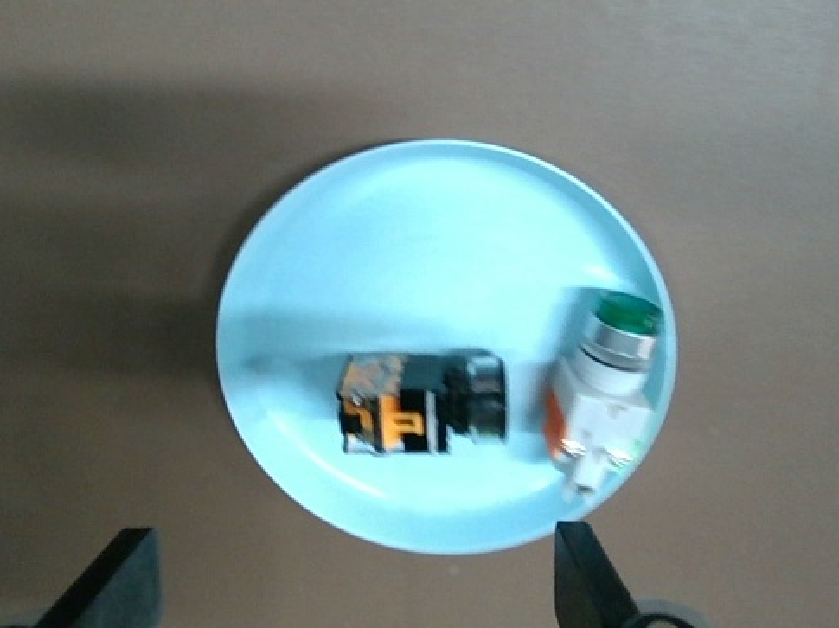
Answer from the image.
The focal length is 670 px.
(1) Looking at this image, which object is farther from the gripper's fingertips: the small white-and-green switch at pixel <606, 384> or the orange switch at pixel <407, 402>?
Solution: the small white-and-green switch
(2) Find the small white-and-green switch at pixel <606, 384> in the image. Is the blue plate at pixel <416, 246> to the right or left of it?
Solution: left
(3) To head to the blue plate at pixel <416, 246>, should the orange switch at pixel <407, 402> move down or up in the image?
Solution: up
